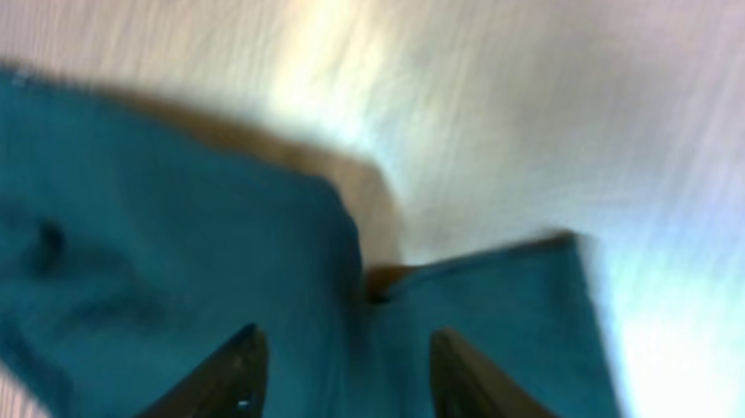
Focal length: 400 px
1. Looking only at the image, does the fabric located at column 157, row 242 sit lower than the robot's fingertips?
No
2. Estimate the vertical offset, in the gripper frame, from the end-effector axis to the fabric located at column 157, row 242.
Down by 28 millimeters
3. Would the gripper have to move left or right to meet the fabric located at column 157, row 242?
Left
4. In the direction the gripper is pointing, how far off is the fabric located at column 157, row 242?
94 millimeters
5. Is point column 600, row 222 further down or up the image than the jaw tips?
Up
